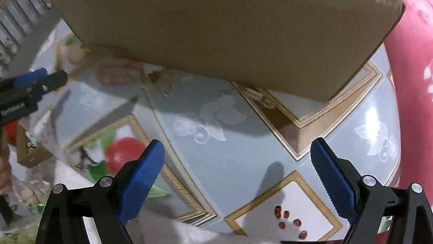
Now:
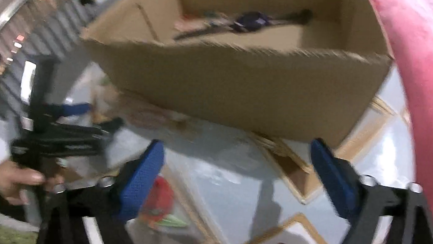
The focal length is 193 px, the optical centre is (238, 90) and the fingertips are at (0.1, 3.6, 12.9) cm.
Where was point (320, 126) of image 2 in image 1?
[315, 77]
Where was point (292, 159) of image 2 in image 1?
[282, 111]
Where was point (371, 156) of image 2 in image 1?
[361, 112]
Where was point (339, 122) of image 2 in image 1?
[339, 74]
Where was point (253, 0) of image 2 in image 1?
out of view
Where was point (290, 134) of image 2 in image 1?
[280, 85]
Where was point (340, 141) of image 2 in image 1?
[333, 95]
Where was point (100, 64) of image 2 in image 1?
[67, 18]
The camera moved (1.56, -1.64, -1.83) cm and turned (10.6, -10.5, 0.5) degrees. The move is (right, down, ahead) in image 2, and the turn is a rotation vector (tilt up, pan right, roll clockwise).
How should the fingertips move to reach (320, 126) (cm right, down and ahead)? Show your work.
Same point in image 1: (315, 77)
Lens distortion: small
Corrected for the turn = (315, 77) rotated by (-10.6, 10.5, -0.5) degrees = (360, 113)
Parallax in x = 360 - 320 = 40 px
Pixels from centre = 360 - 238 = 122 px
Depth = (focal length * move right - pixels from centre * move ahead) / parallax = (193 * 1.56 - 122 * (-1.83)) / 40 = (301.08 - (-223.26)) / 40 = 524.34 / 40 = 13.1 cm
Right of the camera ~ 6.0 cm
Down from the camera ~ 2.6 cm
Offset = (right, down, depth) - fingertips = (6.0, 2.6, 13.1) - (0.1, 3.6, 12.9) = (5.9, -1.0, 0.2) cm
Between the fingers? no
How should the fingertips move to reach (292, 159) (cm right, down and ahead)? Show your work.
Same point in image 1: (282, 111)
Lens distortion: too large to triangulate
Depth by eye ~ 16.0 cm
Right of the camera ~ 4.9 cm
Down from the camera ~ 6.1 cm
Offset = (right, down, depth) - fingertips = (4.9, 6.1, 16.0) - (0.1, 3.6, 12.9) = (4.8, 2.5, 3.1) cm
Between the fingers? no
